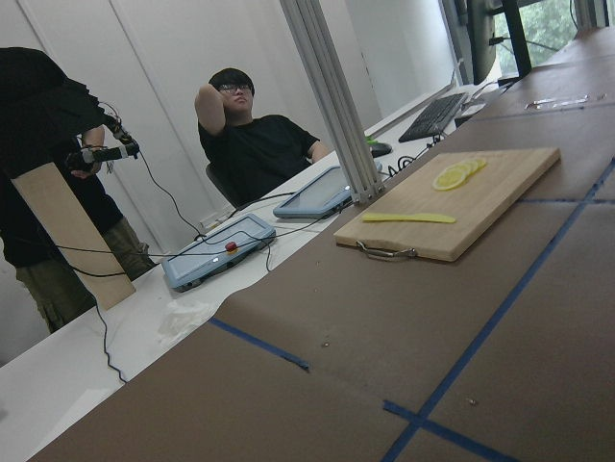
Tell me the distance from the viewpoint to pixel column 170, row 287. Report lengths in cm. Return JSON.
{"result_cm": 115.7}
Tell me how far into the scene pixel column 460, row 316 sits, measured from the camera. Report lengths in cm. Return JSON.
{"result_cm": 49.3}
Please tell me the depth of pixel column 408, row 413 as seen from the camera. Report lengths in cm. Return JSON.
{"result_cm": 40.7}
Which is further into the scene, pixel column 456, row 355 or pixel column 91, row 242? Return JSON.
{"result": "pixel column 91, row 242"}
